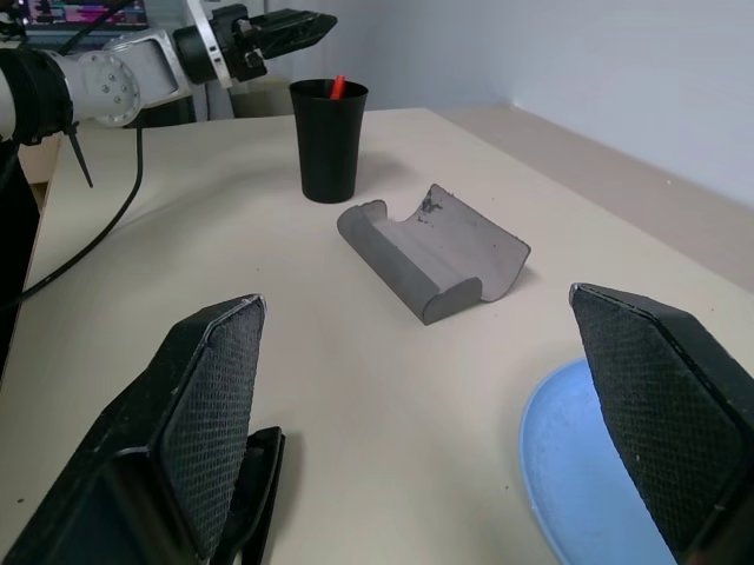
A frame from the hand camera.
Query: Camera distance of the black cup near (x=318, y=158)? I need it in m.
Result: Approximately 0.493 meters.
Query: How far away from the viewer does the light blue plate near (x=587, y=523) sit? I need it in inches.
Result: Approximately 9.1 inches.
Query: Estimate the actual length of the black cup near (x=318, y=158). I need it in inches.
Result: Approximately 5.4 inches.
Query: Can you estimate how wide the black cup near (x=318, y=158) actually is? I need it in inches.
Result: Approximately 2.6 inches.
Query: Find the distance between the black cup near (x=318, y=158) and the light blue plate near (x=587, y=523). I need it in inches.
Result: Approximately 15.7 inches.
